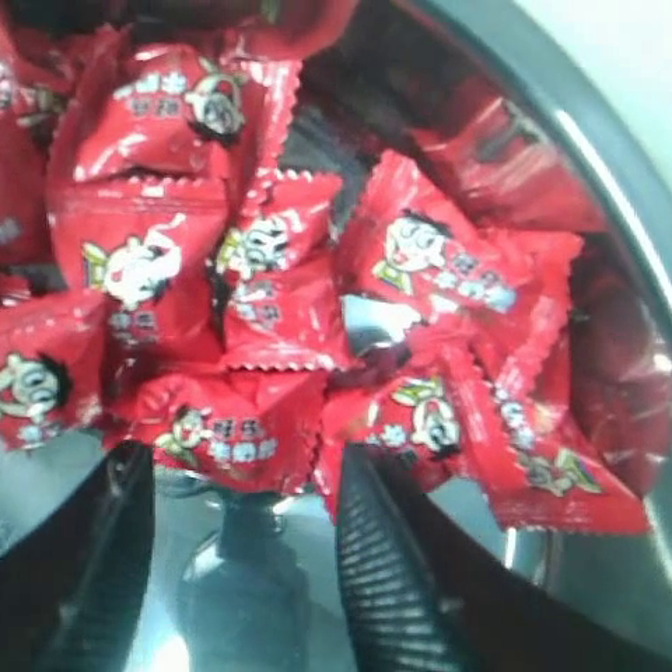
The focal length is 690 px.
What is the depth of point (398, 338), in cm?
13.2
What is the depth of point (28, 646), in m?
0.06
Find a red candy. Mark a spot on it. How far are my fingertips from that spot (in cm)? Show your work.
Where the fingertips would meet: pixel (249, 491), depth ≈ 12.0 cm
Red candy: pixel (228, 427), depth ≈ 11.8 cm
Ahead = object depth - fingertip depth = 11.8 - 12.0 = -0.2 cm
Right of the fingertips ≈ -0.3 cm
Down from the fingertips ≈ -1.2 cm
Total distance = √(ahead² + right² + down²) = √((-0.2)² + (-0.3)² + (-1.2)²) = 1.3 cm
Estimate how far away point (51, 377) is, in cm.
11.5
